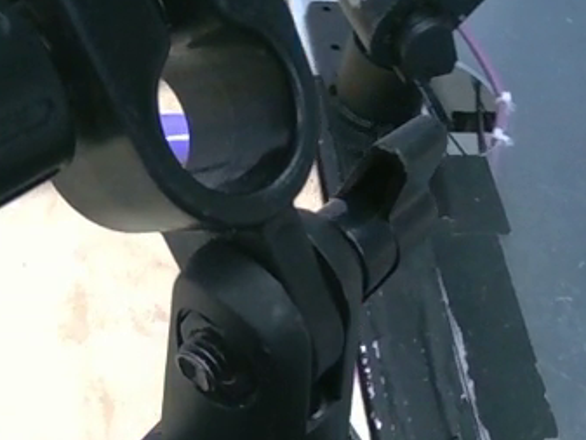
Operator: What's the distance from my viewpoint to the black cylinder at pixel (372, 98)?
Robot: Approximately 49.0 centimetres
